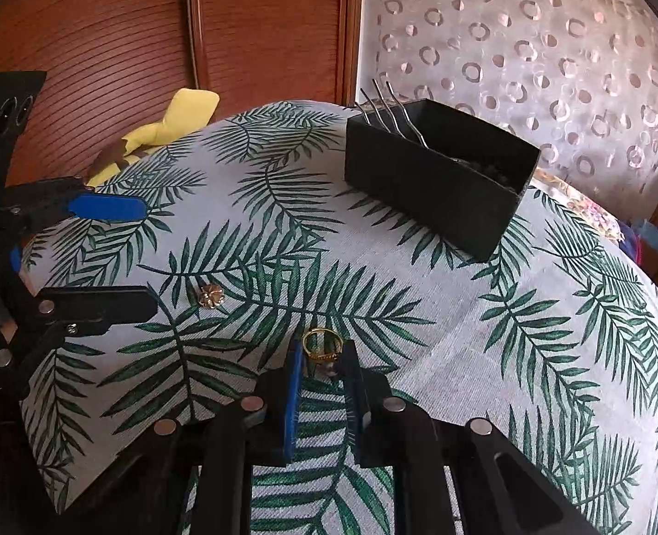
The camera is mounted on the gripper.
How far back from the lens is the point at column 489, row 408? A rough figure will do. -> About 11 centimetres.
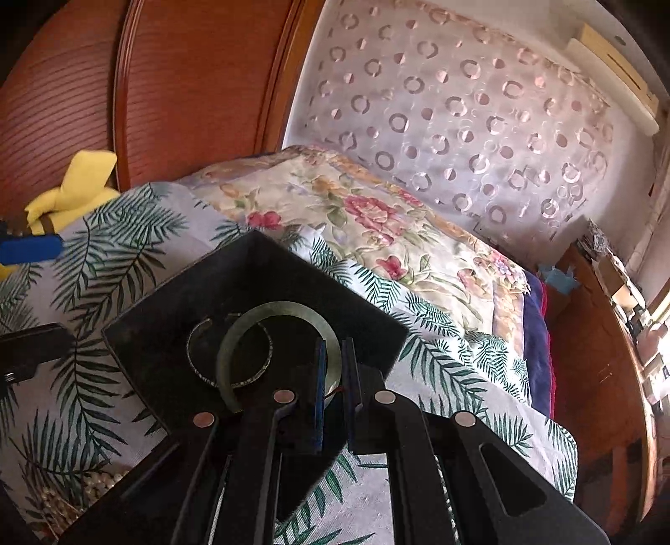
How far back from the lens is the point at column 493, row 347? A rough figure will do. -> About 59 centimetres.
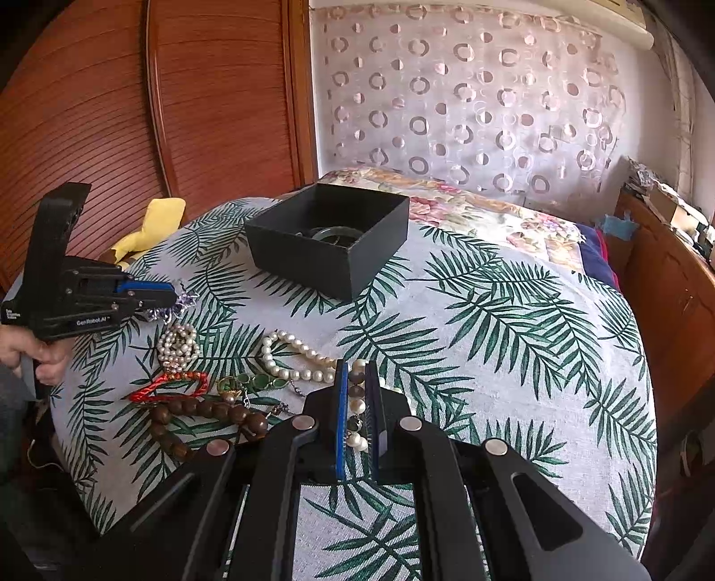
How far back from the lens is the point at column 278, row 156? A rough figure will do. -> About 116 centimetres.
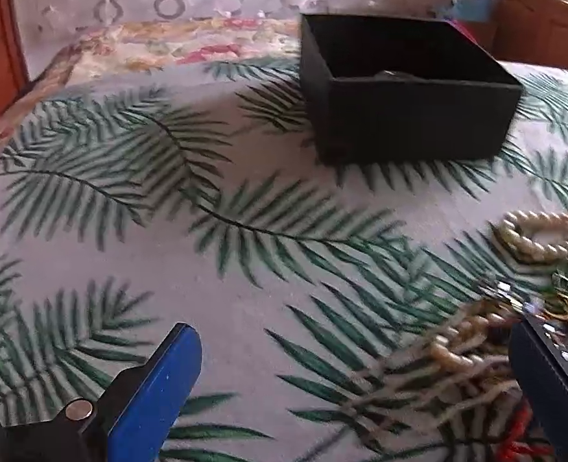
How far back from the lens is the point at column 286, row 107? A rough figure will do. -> About 28 centimetres.
